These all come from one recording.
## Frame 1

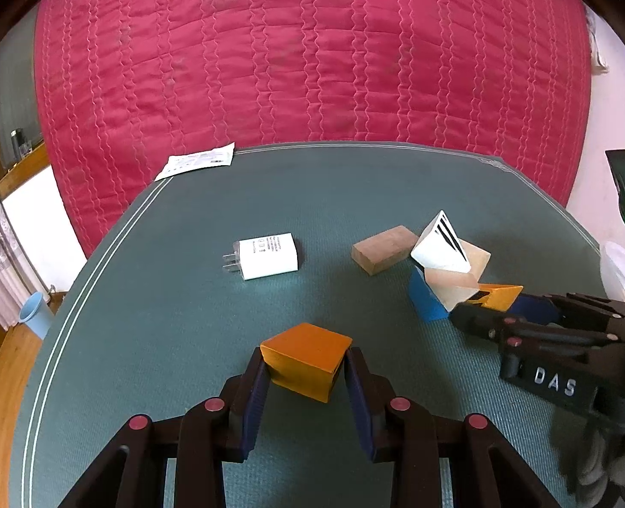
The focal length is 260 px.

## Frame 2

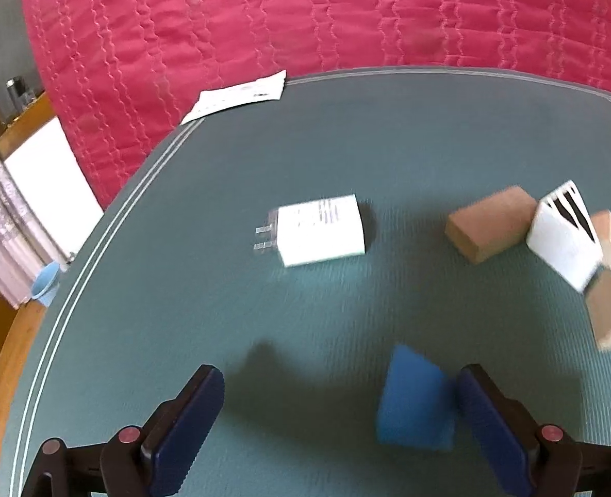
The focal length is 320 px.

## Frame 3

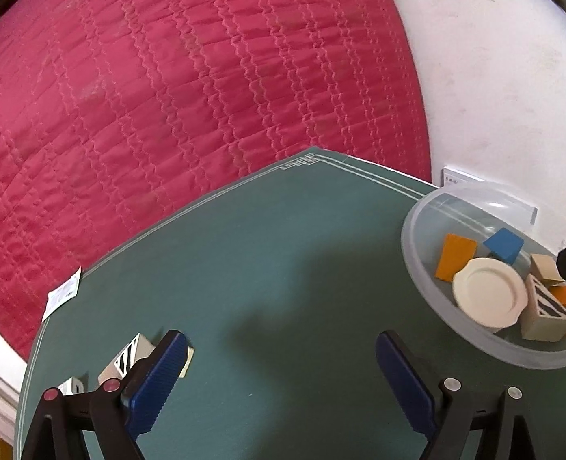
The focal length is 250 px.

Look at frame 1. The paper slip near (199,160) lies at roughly 45.0 centimetres from the camera.
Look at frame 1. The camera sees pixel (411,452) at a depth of 5.2 centimetres.
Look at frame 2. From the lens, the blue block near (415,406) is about 9.2 centimetres away.
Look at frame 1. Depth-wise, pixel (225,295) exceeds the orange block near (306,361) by 9.9 centimetres.
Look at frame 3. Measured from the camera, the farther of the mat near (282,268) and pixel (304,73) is pixel (304,73).
